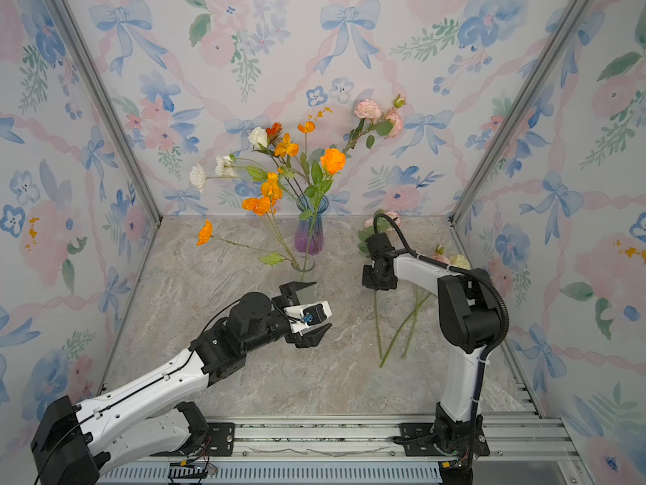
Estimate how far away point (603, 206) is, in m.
0.674
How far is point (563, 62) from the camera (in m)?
0.786
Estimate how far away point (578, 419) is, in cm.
74.0
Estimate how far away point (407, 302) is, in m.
1.001
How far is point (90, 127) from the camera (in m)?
0.870
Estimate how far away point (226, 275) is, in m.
1.064
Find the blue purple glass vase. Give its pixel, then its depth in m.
(309, 235), 1.066 m
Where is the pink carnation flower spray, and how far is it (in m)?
(387, 122), 0.931 m
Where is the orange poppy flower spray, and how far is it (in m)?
(284, 149), 0.875 m
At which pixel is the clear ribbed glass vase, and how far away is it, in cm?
(303, 262), 87.7 cm
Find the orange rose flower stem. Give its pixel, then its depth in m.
(333, 160), 0.780 m
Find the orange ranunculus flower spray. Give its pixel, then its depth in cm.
(261, 206), 71.7 cm
